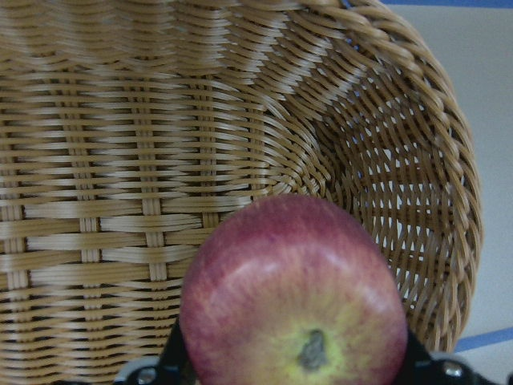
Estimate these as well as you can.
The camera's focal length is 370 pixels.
To aim straight at the red apple @ [292, 297], how far up or down in the tool frame should the gripper travel?
a) down by 0.035 metres b) up by 0.035 metres
b) up by 0.035 metres

